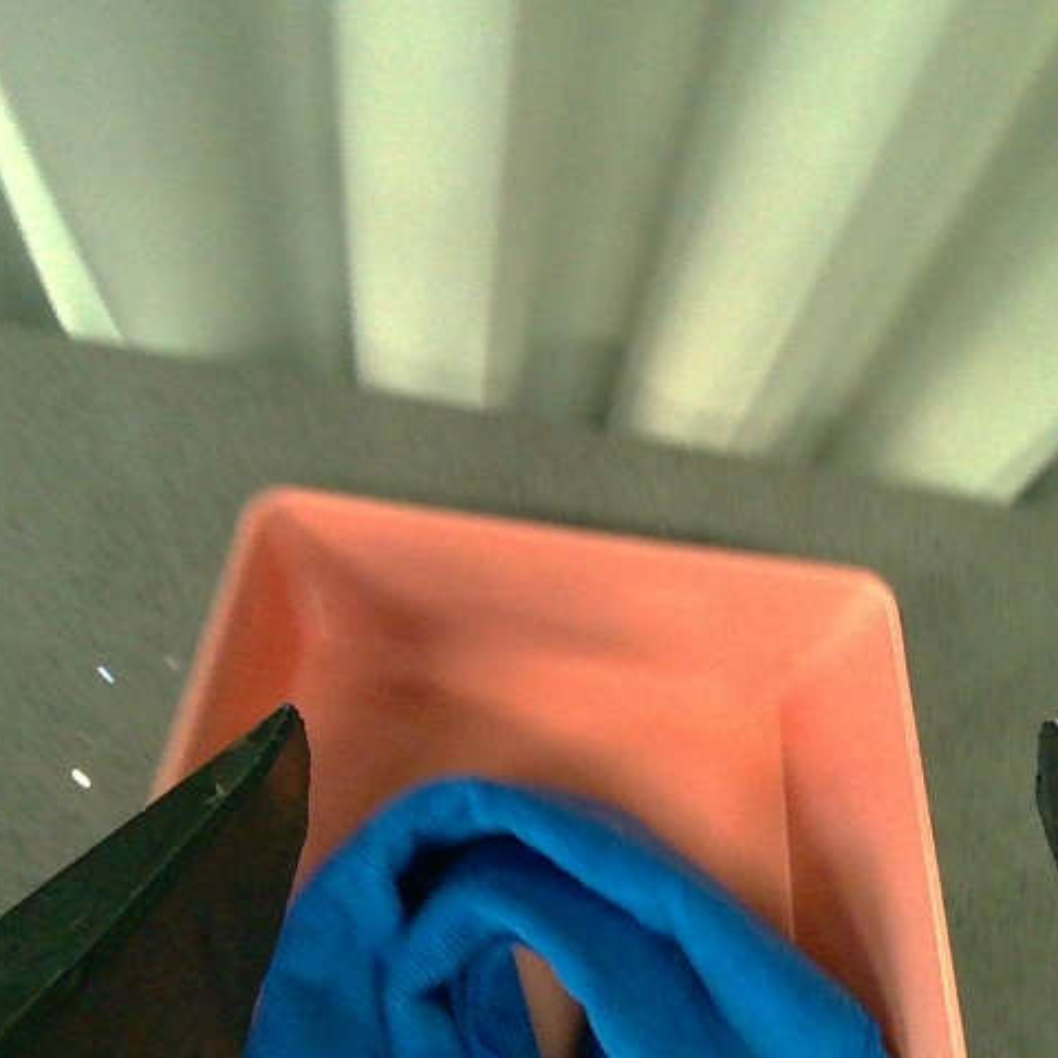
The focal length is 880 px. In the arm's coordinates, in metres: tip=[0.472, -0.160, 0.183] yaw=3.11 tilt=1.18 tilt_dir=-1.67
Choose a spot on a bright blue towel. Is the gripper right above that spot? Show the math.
Bright blue towel: at (543, 924)
Where the gripper would land: (495, 1034)
Offset right in the picture ≈ 0.009 m
Offset up in the picture ≈ 0.025 m
Picture right, in the arm's axes = (cos(yaw), sin(yaw)) = (cos(3.11), sin(3.11)) = (-1.000, 0.032)
Picture up, in the arm's axes = (-sin(yaw), cos(yaw)) = (-0.032, -1.000)
Move = offset right * picture right + offset up * picture up = 0.009 * (-1.000, 0.032) + 0.025 * (-0.032, -1.000) = (-0.010, -0.025) m
Goal = tip + move = (0.472, -0.160) + (-0.010, -0.025) = (0.462, -0.185) m
Distance to move = sqrt((-0.010)^2 + (-0.025)^2) = 0.027 m
Lined up (within 0.02 m)? 0.027 >= 0.02, so no
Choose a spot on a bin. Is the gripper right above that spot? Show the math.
Bin: at (609, 640)
Where the gripper would land: (495, 1034)
Offset right in the picture ≈ 0.041 m
Offset up in the picture ≈ 0.161 m
Picture right, in the arm's axes = (cos(yaw), sin(yaw)) = (cos(3.11), sin(3.11)) = (-1.000, 0.032)
Picture up, in the arm's axes = (-sin(yaw), cos(yaw)) = (-0.032, -1.000)
Move = offset right * picture right + offset up * picture up = 0.041 * (-1.000, 0.032) + 0.161 * (-0.032, -1.000) = (-0.046, -0.160) m
Goal = tip + move = (0.472, -0.160) + (-0.046, -0.160) = (0.426, -0.320) m
Distance to move = sqrt((-0.046)^2 + (-0.160)^2) = 0.166 m
Lined up (within 0.02 m)? 0.166 >= 0.02, so no
